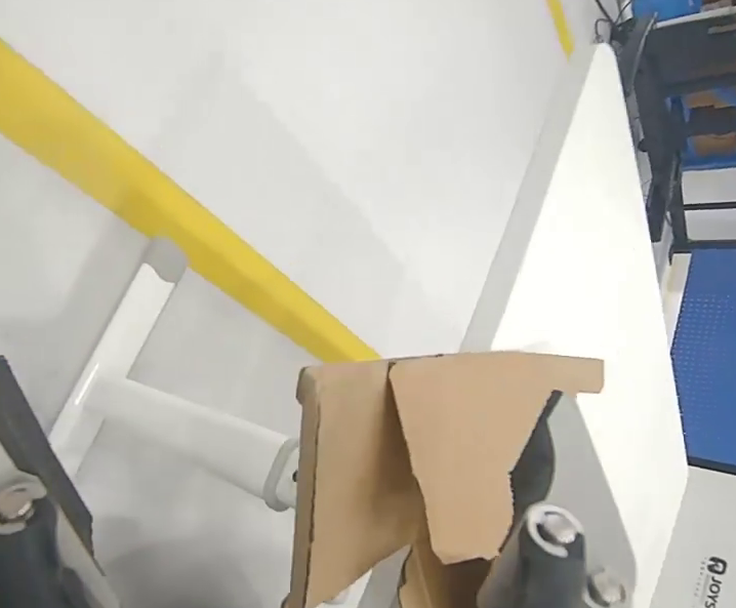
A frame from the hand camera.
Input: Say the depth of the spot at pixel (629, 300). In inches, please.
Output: 16.5 inches
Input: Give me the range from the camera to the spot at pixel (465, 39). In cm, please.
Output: 143.4 centimeters
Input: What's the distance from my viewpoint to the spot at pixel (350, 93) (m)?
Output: 1.078 meters
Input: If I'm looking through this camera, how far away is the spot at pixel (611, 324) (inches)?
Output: 14.9 inches
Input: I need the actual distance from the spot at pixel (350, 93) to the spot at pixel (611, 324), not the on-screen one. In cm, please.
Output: 85.7 centimeters
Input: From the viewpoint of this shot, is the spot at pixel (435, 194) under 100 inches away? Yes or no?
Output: yes
